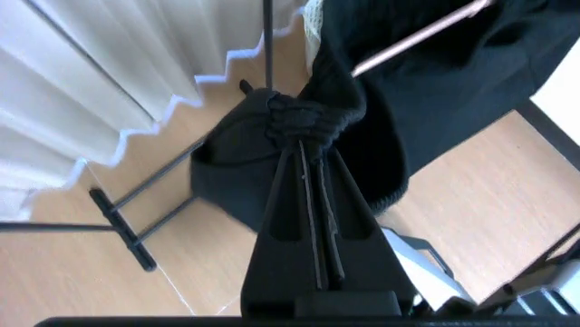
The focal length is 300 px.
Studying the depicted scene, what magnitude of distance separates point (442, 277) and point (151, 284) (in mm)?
1028

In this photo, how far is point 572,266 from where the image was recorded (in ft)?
1.181

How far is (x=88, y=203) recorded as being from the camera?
46.72 inches

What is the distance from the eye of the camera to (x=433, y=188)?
49.48 inches

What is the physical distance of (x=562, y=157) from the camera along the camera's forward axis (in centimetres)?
130.3

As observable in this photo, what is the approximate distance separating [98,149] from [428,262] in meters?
1.241

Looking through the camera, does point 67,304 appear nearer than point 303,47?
Yes

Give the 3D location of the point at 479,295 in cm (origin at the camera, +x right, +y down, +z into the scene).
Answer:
(75.1, 51.9, 114.1)

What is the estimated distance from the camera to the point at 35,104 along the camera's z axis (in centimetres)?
79.2

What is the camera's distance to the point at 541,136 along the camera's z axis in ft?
4.367

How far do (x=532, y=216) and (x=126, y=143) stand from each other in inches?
69.08

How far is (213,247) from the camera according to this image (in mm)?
1155

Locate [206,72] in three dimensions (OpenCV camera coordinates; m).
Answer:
(-0.349, -0.386, 1.246)

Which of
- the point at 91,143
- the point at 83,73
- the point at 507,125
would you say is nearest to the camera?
the point at 83,73

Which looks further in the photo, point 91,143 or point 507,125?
point 507,125

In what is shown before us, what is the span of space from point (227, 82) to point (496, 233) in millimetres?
1331

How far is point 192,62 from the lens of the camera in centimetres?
114.1

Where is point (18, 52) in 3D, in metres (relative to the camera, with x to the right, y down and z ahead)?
(-0.624, -0.256, 0.672)

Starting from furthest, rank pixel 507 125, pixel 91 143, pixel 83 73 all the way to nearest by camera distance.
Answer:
pixel 507 125, pixel 91 143, pixel 83 73

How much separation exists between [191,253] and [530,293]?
1055 millimetres

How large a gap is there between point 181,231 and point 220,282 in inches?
10.02

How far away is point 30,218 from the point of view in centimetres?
116.6

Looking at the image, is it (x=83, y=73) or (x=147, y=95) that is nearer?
(x=83, y=73)
